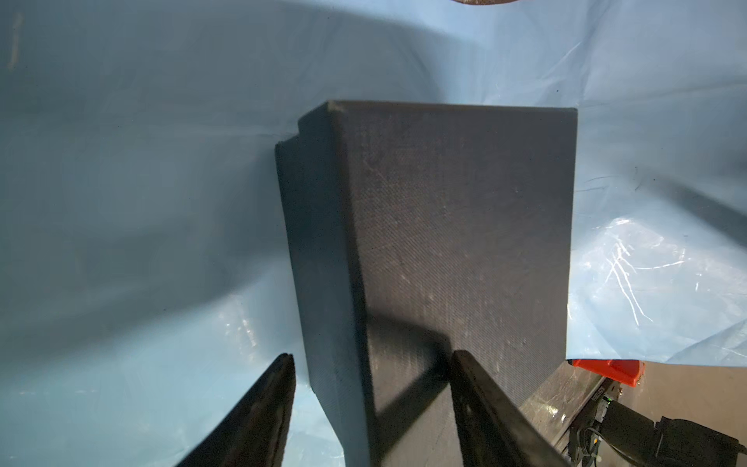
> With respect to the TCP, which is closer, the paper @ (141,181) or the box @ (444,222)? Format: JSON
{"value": "box"}
